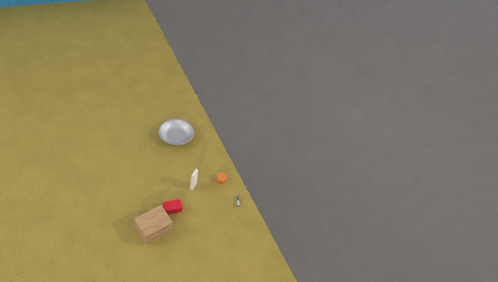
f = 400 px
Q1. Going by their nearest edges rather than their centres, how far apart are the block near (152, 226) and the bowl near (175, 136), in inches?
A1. 7 inches

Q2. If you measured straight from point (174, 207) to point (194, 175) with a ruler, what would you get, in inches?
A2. 3 inches

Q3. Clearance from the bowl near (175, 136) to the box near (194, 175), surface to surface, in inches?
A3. 4 inches

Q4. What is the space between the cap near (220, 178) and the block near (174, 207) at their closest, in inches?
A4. 4 inches

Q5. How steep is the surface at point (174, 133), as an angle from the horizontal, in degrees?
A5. 0°

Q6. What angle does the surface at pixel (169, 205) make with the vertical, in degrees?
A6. 90°

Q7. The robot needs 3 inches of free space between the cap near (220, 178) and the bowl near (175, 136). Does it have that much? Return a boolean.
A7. True

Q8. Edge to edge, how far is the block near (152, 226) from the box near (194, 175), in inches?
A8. 4 inches

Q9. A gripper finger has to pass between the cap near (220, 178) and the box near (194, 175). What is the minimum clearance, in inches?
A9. 2 inches

